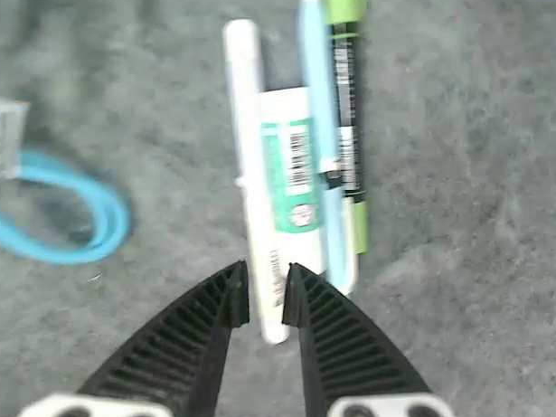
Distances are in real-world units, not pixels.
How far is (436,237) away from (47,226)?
0.597 ft

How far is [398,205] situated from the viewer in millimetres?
193

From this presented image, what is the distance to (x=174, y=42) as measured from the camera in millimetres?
171

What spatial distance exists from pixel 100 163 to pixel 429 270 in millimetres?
163

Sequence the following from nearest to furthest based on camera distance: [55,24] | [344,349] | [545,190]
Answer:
[344,349], [55,24], [545,190]

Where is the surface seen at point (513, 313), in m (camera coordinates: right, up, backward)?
(0.123, -0.055, -0.211)

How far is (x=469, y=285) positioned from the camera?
20.5cm

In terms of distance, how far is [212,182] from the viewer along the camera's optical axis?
0.186m

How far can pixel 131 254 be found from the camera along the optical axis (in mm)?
193

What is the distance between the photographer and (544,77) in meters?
0.183

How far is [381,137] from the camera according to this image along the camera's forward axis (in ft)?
0.607

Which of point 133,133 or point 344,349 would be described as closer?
point 344,349

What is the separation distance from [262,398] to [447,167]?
150 mm

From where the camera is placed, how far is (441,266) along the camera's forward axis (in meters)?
0.202

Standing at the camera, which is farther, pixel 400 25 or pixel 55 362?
pixel 55 362

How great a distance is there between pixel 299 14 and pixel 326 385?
146 millimetres

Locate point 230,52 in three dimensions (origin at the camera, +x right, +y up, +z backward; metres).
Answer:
(-0.020, 0.064, -0.170)

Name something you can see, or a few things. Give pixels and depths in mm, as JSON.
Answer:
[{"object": "white pen", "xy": [249, 131], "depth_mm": 172}, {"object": "green marker", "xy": [345, 112], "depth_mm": 177}, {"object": "light-blue pen", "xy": [314, 84], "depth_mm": 171}]
